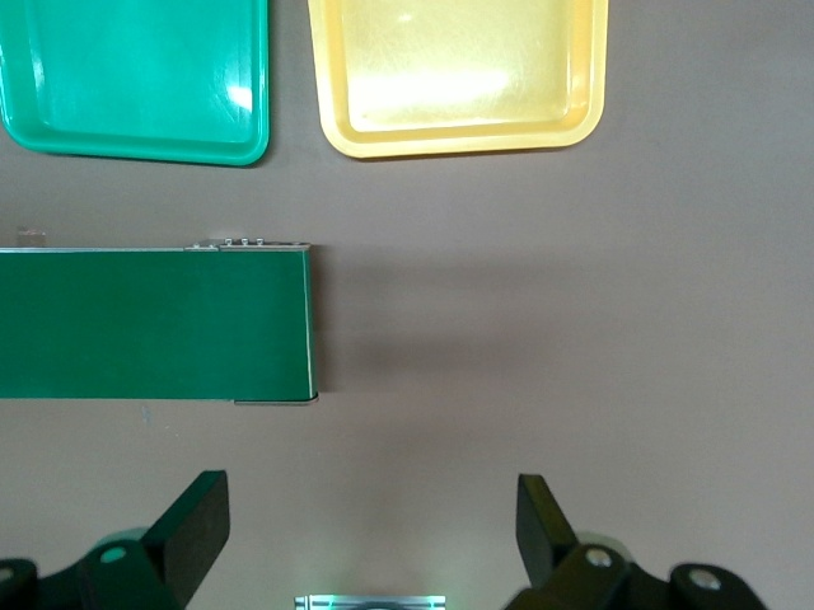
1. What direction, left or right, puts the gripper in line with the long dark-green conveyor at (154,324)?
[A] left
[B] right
A
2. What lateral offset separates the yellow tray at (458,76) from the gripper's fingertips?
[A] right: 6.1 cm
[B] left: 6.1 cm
A
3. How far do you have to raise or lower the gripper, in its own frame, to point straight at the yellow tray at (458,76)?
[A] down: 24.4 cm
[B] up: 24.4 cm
B
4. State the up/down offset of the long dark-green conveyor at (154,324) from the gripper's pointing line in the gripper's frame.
Up: 0.8 cm
